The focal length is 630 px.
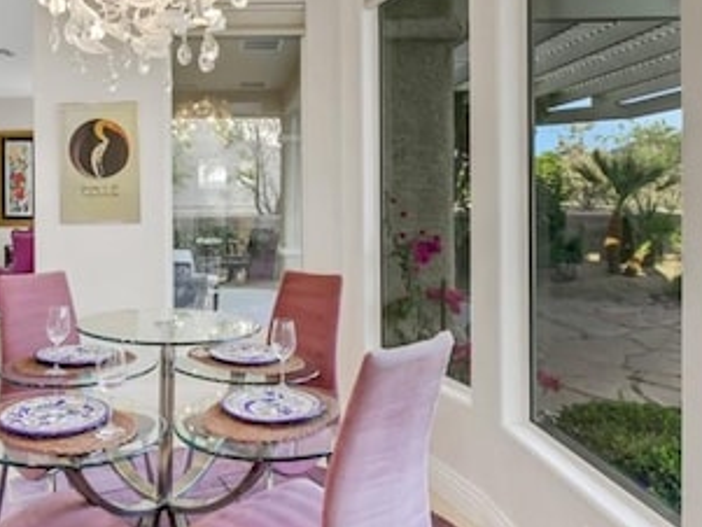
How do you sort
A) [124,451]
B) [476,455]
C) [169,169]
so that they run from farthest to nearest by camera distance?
[169,169], [476,455], [124,451]

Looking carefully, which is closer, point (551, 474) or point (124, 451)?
point (124, 451)

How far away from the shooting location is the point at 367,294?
378 cm

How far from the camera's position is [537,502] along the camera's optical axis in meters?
2.45

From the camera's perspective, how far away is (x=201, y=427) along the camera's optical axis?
6.15 feet

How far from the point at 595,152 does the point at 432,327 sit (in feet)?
4.58

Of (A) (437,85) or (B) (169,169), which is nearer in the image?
(A) (437,85)

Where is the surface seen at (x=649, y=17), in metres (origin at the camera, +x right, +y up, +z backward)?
(0.87, 0.76, -2.10)

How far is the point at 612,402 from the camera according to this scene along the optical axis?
236 centimetres

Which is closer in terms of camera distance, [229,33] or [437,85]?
[437,85]

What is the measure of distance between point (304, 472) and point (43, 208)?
2349 millimetres

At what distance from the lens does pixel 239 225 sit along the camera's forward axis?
14.1ft

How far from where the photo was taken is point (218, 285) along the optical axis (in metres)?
4.34

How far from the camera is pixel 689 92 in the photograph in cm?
169

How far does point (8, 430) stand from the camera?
1.66 m

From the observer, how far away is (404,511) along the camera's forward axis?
170cm

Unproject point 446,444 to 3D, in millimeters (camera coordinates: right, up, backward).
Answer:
(394, -820, -3163)

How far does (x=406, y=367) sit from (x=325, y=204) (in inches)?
99.5

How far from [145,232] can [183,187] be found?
0.43 meters

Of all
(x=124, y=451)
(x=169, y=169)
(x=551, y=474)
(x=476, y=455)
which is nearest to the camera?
(x=124, y=451)

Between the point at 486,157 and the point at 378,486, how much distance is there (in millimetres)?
1516

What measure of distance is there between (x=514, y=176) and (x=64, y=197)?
2647mm

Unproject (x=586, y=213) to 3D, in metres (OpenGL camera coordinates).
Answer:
(0.79, 0.19, -2.44)
